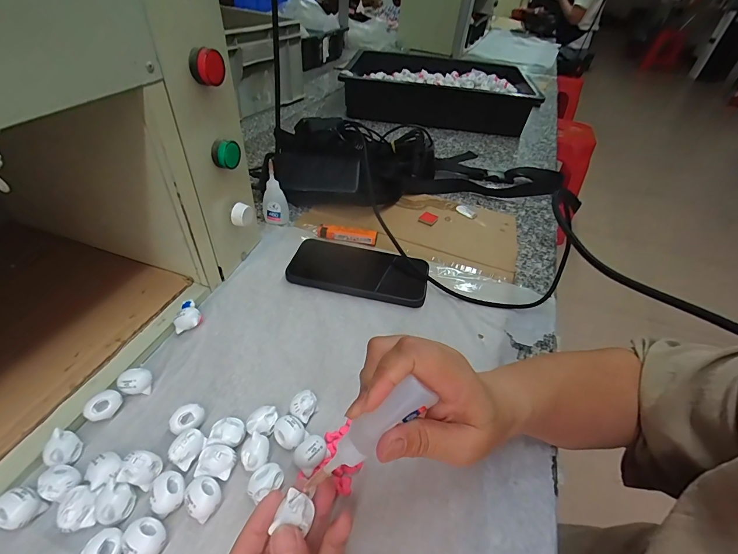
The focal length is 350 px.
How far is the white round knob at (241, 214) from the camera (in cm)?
39.7
